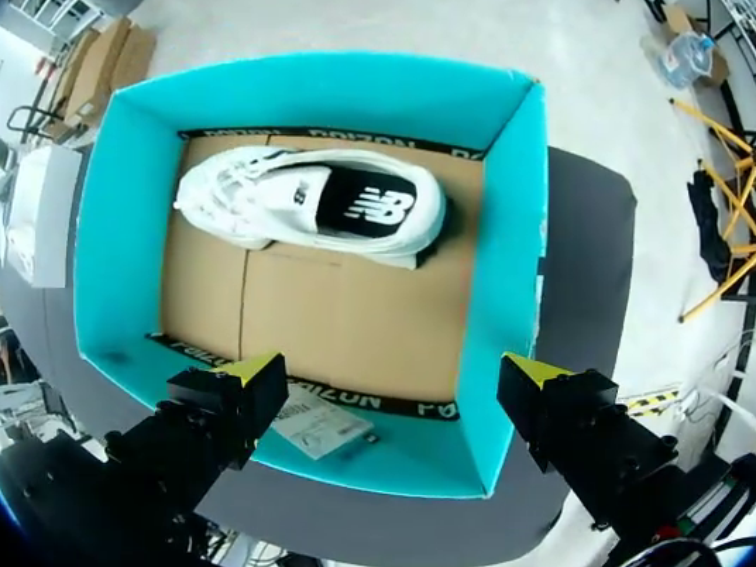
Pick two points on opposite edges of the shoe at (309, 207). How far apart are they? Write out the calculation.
True span ≈ 7.4 cm
Opposite edges: (305, 246), (317, 150)
Span in pixels = √((317 - 305)² + (246 - 150)²) = 97 px
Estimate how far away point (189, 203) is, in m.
0.259
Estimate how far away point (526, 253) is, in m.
0.171
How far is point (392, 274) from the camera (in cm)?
30.6
